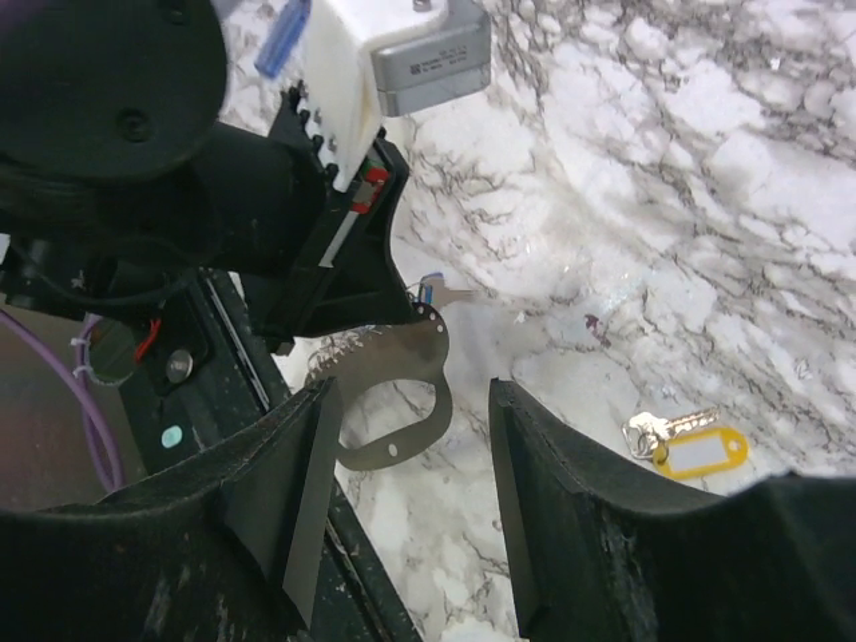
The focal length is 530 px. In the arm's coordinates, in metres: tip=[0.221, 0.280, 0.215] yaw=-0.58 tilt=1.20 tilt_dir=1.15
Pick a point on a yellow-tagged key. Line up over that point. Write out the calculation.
Yellow-tagged key: pixel (702, 454)
Spot straight below the gripper: (550, 443)
Gap right in the image ≈ 0.084 m
Gap up in the image ≈ -0.010 m
Image right, in the arm's axes = (cos(yaw), sin(yaw)) = (cos(-0.58), sin(-0.58)) = (0.836, -0.548)
Image up, in the arm's axes = (-sin(yaw), cos(yaw)) = (0.548, 0.836)
Move = gap right × image right + gap up × image up = 0.084 × (0.836, -0.548) + (-0.010) × (0.548, 0.836) = (0.065, -0.054) m
New position = tip + move = (0.221, 0.280) + (0.065, -0.054) = (0.286, 0.226) m
Distance to move = √(0.065² + (-0.054)²) = 0.085 m
Lined up to begin with (within 0.02 m)? 0.085 ≥ 0.02, so no
